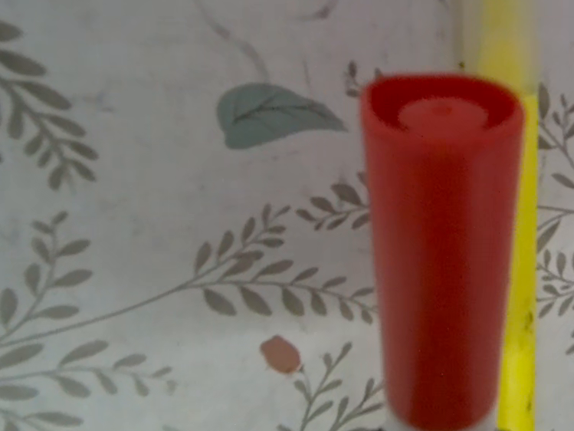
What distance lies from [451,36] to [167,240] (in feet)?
0.218

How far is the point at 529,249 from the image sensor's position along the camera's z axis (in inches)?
4.28

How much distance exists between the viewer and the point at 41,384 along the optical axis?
0.115 m

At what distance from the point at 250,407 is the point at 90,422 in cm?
2.9

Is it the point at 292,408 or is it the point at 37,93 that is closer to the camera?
the point at 37,93

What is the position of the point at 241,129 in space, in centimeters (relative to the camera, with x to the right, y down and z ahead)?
(-0.8, -1.5, 10.2)

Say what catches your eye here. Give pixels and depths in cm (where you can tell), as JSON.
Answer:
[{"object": "red cap", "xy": [439, 240]}, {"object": "yellow pen", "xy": [500, 33], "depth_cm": 9.8}]

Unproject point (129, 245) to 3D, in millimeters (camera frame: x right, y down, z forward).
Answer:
(-27, 5, 108)

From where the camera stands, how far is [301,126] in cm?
10.3

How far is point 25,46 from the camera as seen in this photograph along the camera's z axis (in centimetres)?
9.6

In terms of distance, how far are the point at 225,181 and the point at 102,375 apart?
0.138 ft

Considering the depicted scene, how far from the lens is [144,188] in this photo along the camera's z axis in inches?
4.12

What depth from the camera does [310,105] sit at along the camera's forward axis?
0.333 feet

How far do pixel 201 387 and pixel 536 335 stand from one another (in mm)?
79

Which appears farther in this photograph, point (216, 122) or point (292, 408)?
point (292, 408)

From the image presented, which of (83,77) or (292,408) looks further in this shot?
(292,408)

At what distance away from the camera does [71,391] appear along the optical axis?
116 mm

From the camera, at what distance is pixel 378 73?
100mm
